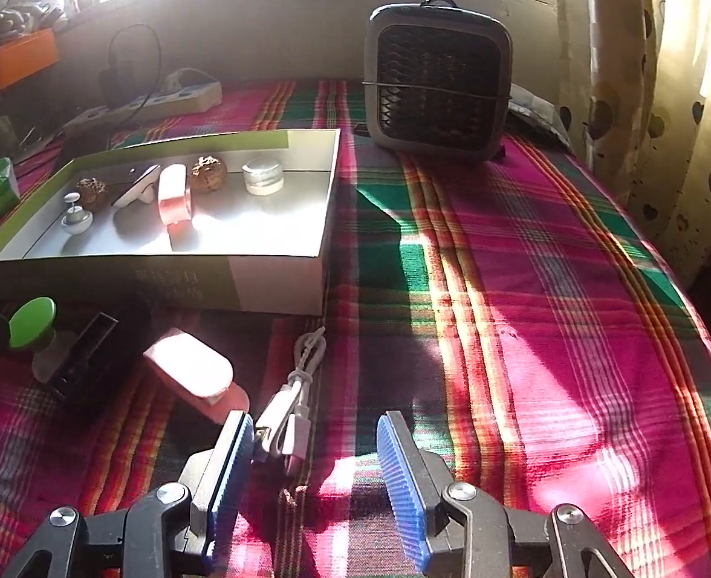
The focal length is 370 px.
> Estimate how far from the lens the surface at column 563, row 480 is.
a: 19.1 centimeters b: 7.0 centimeters c: 11.5 centimeters
c
> Of the two, the surface at column 263, row 479 and the surface at column 166, row 298, which one is farther back?
a: the surface at column 166, row 298 b: the surface at column 263, row 479
a
> What's the camera depth reading for the surface at column 567, row 168?
a: 33.4 centimeters b: 300.9 centimeters c: 144.6 centimeters d: 69.5 centimeters
a
> Distance to the surface at column 574, row 194 exceeds distance to the surface at column 29, row 430 by how much?
a: 8.9 centimeters b: 68.8 centimeters c: 34.8 centimeters d: 17.6 centimeters
d
> I want to know how far the surface at column 240, row 276 is from the camera.
a: 28.9 centimeters b: 15.4 centimeters c: 54.2 centimeters
b
> How far is the surface at column 166, row 298 to the surface at column 263, row 479?
a: 2.9 centimeters b: 4.4 centimeters c: 6.6 centimeters d: 10.0 centimeters
d
